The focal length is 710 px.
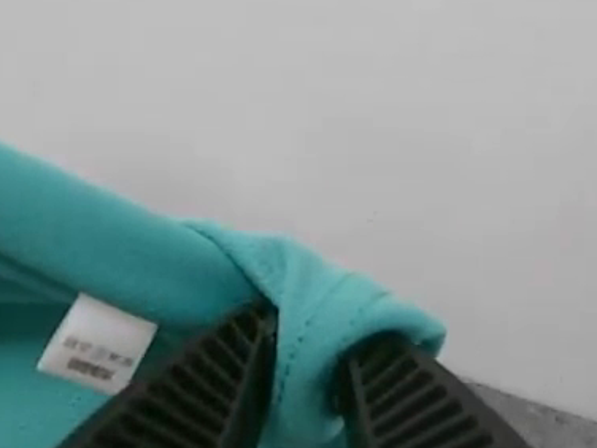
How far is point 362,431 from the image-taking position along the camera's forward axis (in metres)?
0.10

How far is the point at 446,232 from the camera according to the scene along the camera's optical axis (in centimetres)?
61.6

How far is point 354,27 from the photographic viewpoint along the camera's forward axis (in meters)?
0.54

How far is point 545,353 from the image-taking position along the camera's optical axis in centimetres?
66.8

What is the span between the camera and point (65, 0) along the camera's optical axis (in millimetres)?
556

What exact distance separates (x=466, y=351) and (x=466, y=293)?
67 mm

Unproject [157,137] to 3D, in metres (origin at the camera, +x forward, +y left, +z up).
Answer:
(0.606, 0.117, 0.072)

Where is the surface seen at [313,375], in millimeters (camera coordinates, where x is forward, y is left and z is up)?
(122, -3, -25)

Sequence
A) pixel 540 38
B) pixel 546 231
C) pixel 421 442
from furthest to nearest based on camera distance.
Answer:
pixel 546 231 > pixel 540 38 > pixel 421 442

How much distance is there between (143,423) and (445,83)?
49.3 cm

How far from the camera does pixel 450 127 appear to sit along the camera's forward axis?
568 mm

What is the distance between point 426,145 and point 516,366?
247mm

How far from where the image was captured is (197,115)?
23.29 inches

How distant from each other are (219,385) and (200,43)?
485 millimetres

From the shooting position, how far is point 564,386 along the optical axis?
0.68 meters

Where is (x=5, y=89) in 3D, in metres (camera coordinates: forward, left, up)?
(0.600, 0.236, 0.110)

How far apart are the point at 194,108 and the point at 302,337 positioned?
0.49 metres

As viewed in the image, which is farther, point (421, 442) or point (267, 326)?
point (267, 326)

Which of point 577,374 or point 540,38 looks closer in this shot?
point 540,38

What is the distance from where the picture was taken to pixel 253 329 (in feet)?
0.40

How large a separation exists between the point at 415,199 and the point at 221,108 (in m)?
0.18

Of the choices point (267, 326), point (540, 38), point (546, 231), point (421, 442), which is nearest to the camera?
point (421, 442)

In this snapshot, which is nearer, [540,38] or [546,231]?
[540,38]
